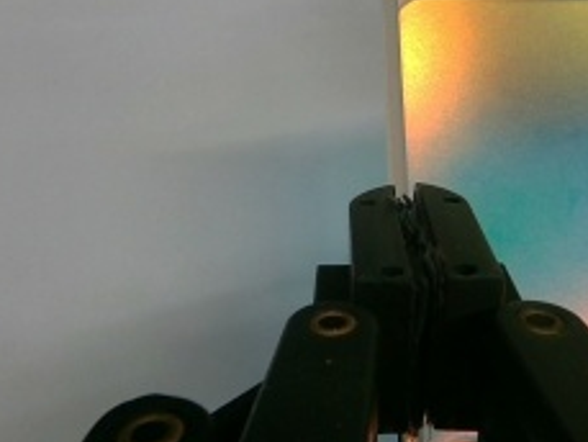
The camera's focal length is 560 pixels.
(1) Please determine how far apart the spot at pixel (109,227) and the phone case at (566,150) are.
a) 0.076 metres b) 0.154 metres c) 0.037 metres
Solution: b
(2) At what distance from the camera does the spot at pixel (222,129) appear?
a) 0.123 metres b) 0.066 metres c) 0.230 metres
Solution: c
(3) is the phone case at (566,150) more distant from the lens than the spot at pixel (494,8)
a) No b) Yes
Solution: a
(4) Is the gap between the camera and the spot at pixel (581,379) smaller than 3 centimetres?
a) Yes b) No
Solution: b
